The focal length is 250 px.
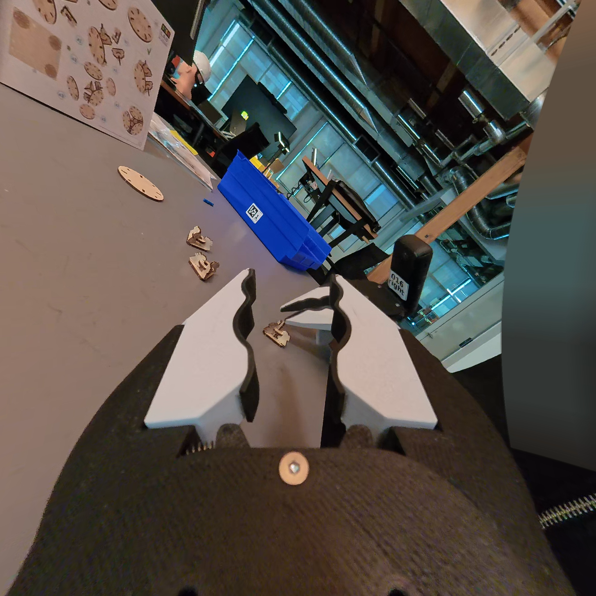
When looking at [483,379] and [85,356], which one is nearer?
[85,356]

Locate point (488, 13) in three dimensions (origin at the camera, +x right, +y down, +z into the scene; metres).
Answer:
(1.448, -2.160, 1.901)

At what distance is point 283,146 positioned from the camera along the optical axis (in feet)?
11.89

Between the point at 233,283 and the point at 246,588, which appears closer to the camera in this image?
the point at 246,588

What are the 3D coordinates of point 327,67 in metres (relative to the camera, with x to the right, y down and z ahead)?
(0.535, -4.198, 4.560)

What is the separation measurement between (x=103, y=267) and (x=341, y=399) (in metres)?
0.18

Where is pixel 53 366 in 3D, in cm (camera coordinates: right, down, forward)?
(-10.9, 3.1, 11.2)

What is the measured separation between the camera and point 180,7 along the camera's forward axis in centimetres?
36.9

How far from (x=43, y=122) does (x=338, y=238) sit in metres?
1.63

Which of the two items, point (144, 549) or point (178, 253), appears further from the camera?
point (178, 253)

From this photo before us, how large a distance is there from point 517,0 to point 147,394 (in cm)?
391.1

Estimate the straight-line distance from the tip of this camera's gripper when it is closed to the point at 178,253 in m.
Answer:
0.17

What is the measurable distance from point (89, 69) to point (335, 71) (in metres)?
5.85

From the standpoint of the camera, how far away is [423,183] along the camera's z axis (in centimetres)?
486.9

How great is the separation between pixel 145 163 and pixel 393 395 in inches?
17.90

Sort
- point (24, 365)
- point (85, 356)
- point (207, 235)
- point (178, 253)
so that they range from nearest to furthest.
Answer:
point (24, 365)
point (85, 356)
point (178, 253)
point (207, 235)

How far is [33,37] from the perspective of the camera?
0.24m

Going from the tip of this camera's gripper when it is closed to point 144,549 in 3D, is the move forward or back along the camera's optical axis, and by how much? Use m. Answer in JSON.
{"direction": "back", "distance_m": 0.112}

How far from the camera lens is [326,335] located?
317mm

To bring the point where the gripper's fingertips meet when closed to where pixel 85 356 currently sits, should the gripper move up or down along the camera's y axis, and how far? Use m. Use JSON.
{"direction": "down", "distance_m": 0.044}

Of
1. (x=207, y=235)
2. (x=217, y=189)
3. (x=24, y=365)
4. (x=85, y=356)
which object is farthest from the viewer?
(x=217, y=189)

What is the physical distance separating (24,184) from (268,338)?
227 millimetres

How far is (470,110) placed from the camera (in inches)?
95.19

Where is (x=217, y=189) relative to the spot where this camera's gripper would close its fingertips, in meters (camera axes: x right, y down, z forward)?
(-0.202, -0.259, 0.475)

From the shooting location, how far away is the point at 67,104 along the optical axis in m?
0.28

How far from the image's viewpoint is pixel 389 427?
0.06m

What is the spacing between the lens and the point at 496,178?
8.304 feet
